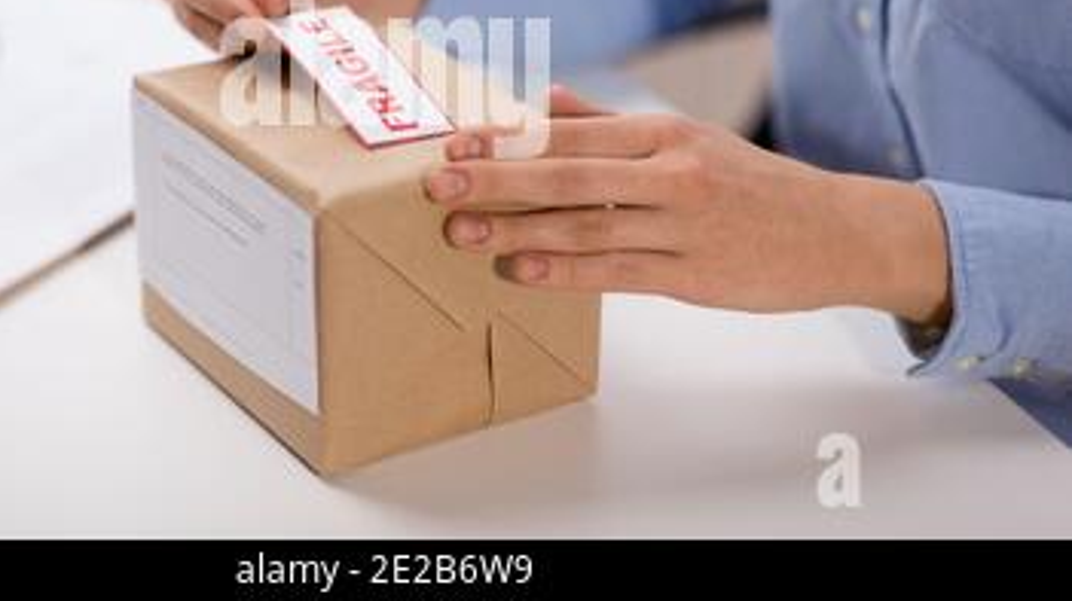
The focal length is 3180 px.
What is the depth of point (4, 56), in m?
1.62
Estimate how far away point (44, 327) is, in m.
1.42
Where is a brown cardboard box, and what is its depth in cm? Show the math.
Position in the image: (355, 279)
Opposite edges: (135, 132), (551, 407)
Size in the image = √((551 − 135)² + (407 − 132)²) = 499 px
True size ≈ 20.6 cm
Distance = focal length × true size / size in the image = 3180 × 20.6 / 499 = 131.3 cm
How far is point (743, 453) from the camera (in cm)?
134.7
